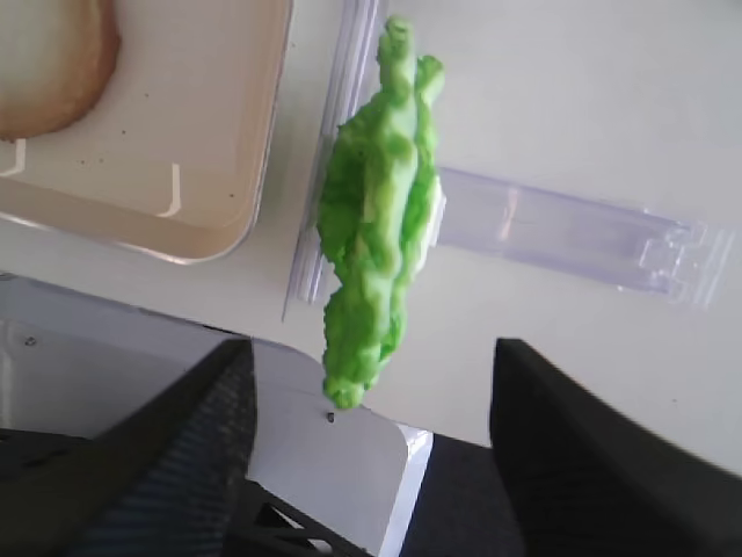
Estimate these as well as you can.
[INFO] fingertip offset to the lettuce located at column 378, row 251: right: 0cm; up: 2cm; forward: 2cm
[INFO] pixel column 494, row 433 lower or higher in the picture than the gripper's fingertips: lower
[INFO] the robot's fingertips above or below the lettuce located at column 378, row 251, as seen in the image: below
